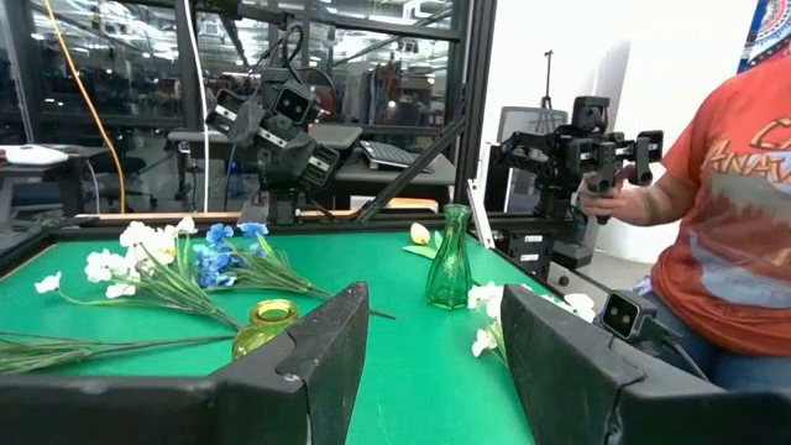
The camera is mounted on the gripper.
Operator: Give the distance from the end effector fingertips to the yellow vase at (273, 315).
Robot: About 0.192 m
